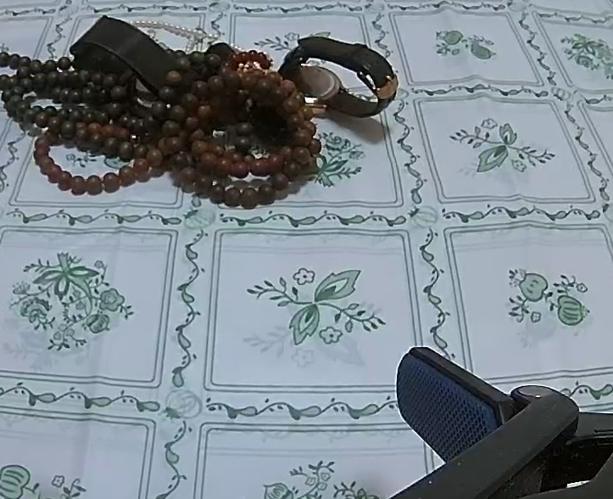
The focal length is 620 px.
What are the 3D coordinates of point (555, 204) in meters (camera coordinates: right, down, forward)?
(0.121, -0.020, 0.289)

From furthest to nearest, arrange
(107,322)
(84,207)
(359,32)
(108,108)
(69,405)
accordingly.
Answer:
(359,32) > (108,108) > (84,207) > (107,322) > (69,405)

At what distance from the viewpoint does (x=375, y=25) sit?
371 mm

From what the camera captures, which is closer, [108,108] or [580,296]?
[580,296]

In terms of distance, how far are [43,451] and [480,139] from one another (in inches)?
9.70

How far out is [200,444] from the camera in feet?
0.71

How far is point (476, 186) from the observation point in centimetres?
29.4

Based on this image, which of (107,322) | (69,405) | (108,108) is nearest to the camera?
(69,405)

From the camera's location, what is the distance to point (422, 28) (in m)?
0.37

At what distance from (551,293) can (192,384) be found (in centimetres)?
15.4

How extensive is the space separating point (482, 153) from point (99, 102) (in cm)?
19.9

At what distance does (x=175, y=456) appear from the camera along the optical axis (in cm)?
21.4

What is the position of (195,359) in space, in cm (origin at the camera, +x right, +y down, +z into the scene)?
(-4.2, 4.2, 23.8)

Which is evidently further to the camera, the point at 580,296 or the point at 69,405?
the point at 580,296

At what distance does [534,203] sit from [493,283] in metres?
0.05

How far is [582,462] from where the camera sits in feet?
0.29

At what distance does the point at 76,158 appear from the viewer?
29.7cm

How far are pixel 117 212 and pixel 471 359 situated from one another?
0.543ft

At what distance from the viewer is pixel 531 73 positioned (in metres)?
0.35

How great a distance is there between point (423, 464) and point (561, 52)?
0.898 feet

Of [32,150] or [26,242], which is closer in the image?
[26,242]

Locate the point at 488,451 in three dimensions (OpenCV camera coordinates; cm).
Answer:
(2.5, 2.7, 7.9)

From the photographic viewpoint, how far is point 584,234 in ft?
0.91
